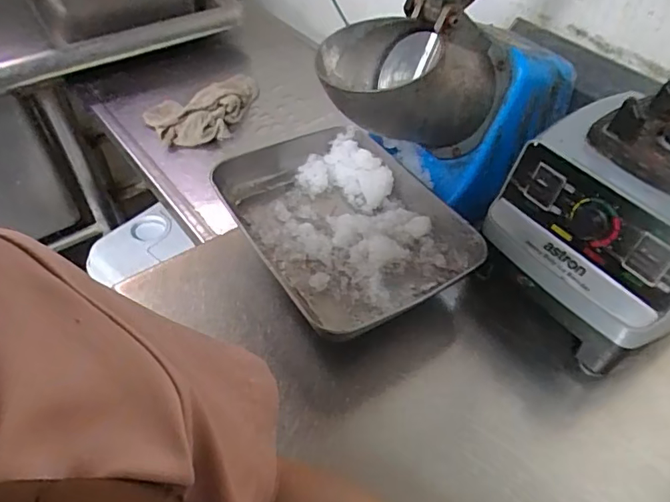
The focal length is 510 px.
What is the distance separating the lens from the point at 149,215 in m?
1.150

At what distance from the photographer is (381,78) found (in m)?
0.558

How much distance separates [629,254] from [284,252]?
12.41 inches

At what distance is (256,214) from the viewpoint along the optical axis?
1.859ft

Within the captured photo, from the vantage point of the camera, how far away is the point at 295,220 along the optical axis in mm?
561

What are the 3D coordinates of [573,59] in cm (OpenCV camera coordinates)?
(27.9, -22.4, 58.2)

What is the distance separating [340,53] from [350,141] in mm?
129

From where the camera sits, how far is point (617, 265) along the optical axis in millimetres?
432

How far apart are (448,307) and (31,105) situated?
0.920 meters

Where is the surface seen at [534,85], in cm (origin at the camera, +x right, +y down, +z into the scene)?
(21.2, -17.6, 53.2)

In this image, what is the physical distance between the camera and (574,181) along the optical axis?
44.3 cm

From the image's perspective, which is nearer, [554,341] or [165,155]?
[554,341]

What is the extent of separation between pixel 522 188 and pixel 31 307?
1.399ft

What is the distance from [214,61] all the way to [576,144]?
33.41 inches

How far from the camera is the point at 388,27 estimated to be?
51.5 centimetres

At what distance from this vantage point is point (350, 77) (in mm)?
548

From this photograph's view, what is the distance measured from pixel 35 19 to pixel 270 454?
1.379 metres

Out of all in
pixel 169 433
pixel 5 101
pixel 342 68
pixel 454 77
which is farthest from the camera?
pixel 5 101

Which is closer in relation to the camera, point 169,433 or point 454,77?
point 169,433

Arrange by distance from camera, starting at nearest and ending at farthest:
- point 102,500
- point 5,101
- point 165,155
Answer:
point 102,500, point 165,155, point 5,101

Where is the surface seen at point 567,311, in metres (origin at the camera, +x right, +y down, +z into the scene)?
(0.208, 0.053, 0.457)

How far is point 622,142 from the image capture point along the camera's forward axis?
445 millimetres

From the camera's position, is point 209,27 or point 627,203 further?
point 209,27
